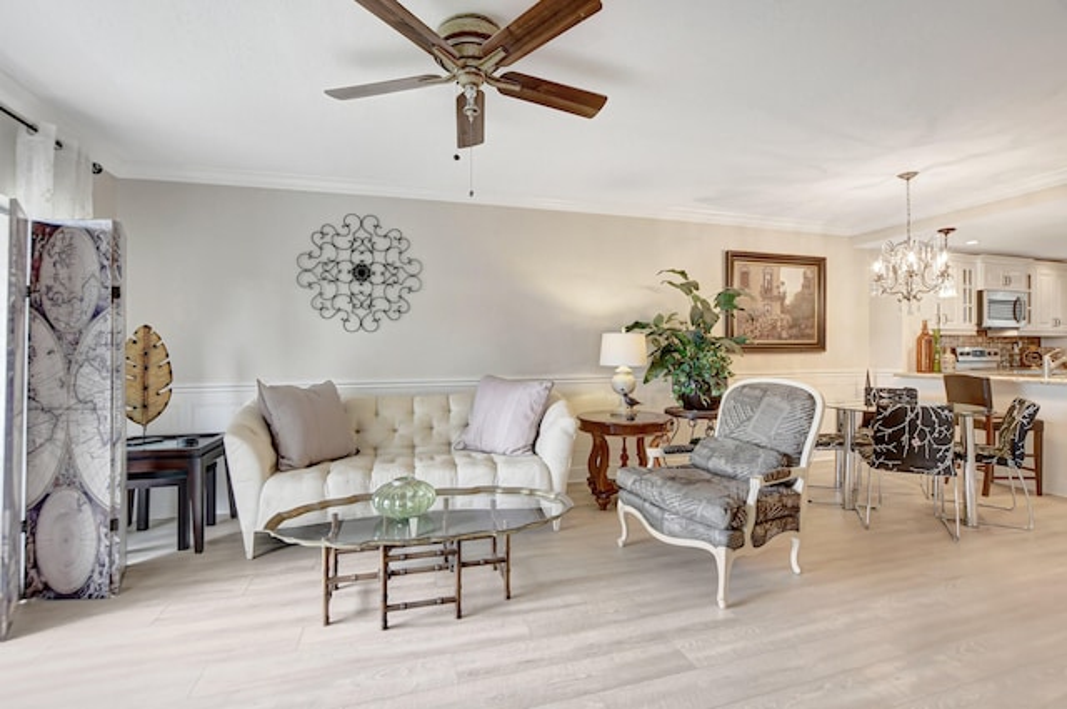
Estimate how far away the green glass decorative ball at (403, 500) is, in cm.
228.3
